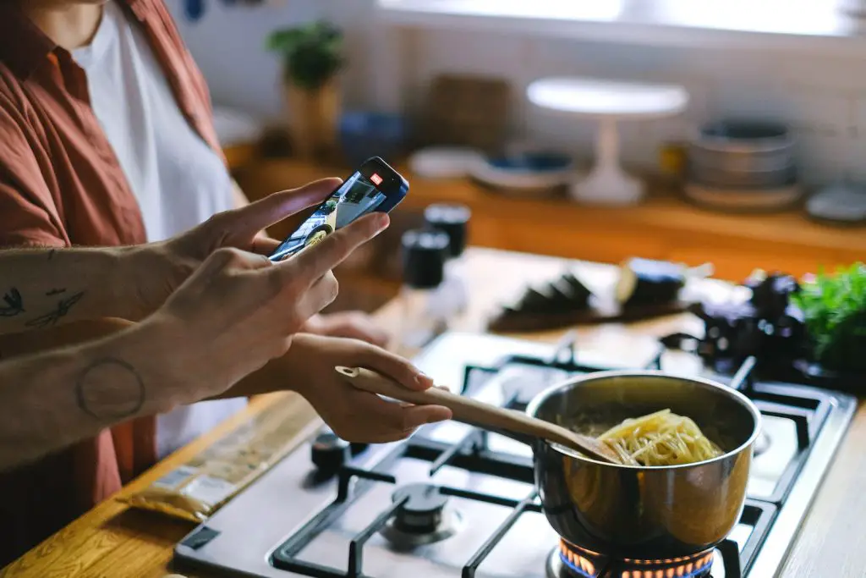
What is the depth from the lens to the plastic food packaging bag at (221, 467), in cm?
126.7
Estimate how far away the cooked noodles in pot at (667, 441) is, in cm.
104.6
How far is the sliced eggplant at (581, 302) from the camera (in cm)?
168.8
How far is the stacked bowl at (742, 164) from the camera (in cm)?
267.2
